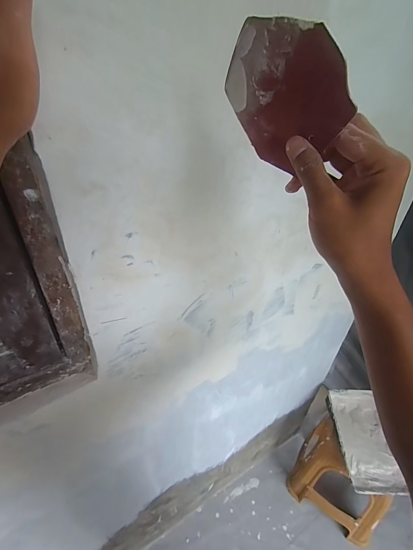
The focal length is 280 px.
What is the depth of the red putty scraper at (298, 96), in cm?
21.0
